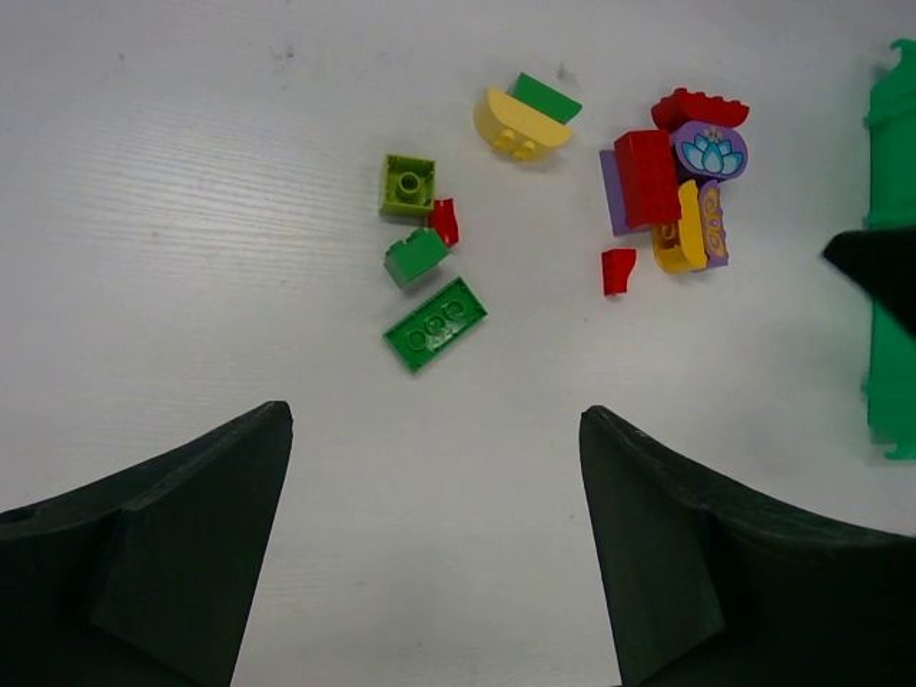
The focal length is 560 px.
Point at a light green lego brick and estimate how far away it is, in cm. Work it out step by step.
Position in the image: (408, 179)
Edge pixels: (406, 214), (411, 157)
Size in the image = sqrt((411 - 406)^2 + (214 - 157)^2) = 57 px
True size: about 3.5 cm
Distance from the camera = focal length * true size / size in the image = 560 * 3.5 / 57 = 34.4 cm
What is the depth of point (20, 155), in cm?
30.4
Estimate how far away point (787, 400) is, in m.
0.446
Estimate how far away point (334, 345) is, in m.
0.348
